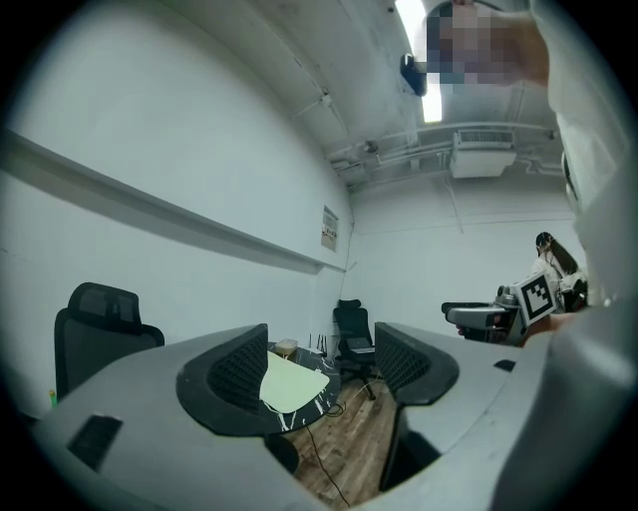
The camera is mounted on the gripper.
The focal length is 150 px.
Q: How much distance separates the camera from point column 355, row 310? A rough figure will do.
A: 2.1 m
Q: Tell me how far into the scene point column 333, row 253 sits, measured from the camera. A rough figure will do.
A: 2.1 m
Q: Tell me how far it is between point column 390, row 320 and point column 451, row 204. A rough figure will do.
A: 2.0 m
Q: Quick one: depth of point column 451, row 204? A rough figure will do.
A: 1.9 m
